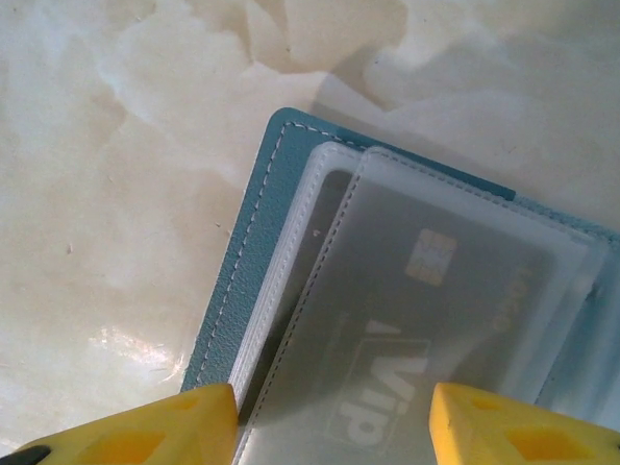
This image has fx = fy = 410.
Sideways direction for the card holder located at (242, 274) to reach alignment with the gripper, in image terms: right.
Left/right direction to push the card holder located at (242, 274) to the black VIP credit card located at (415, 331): right.
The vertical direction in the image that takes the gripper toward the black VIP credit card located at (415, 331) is up.
